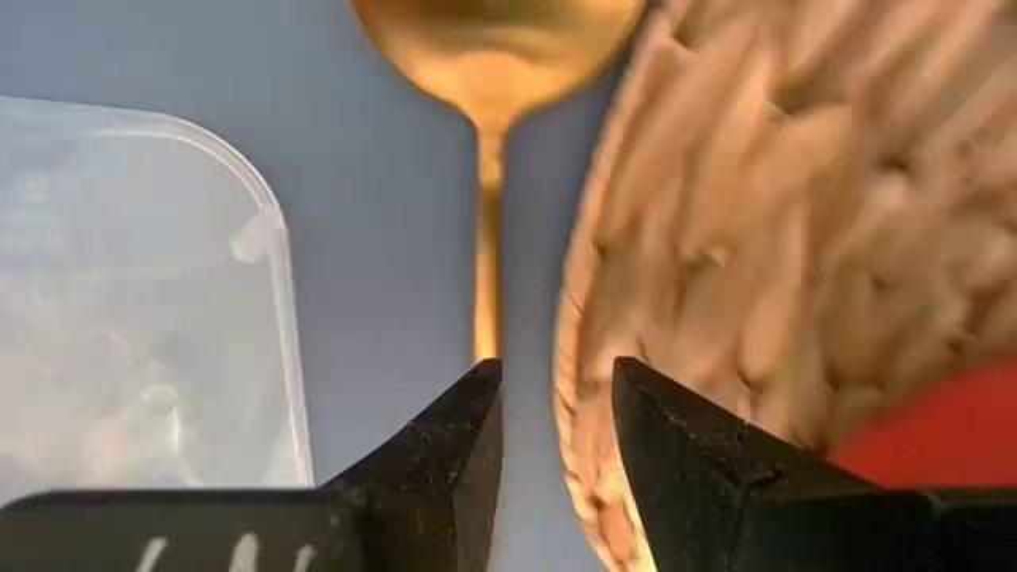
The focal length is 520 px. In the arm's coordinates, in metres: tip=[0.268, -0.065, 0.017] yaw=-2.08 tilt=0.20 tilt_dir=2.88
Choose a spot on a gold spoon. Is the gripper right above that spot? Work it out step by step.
Gold spoon: at (488, 189)
Spot straight below the gripper: (552, 334)
Gap right in the picture ≈ -0.014 m
Gap up in the picture ≈ 0.035 m
Picture right, in the arm's axes = (cos(yaw), sin(yaw)) = (cos(-2.08), sin(-2.08)) = (-0.487, -0.873)
Picture up, in the arm's axes = (-sin(yaw), cos(yaw)) = (0.873, -0.487)
Move = gap right · picture right + gap up · picture up = -0.014 · (-0.487, -0.873) + 0.035 · (0.873, -0.487) = (0.037, -0.005) m
Goal = tip + move = (0.268, -0.065) + (0.037, -0.005) = (0.305, -0.070) m
Distance to move = √(0.037² + (-0.005)²) = 0.037 m
Lined up (within 0.02 m)? 0.037 ≥ 0.02, so no
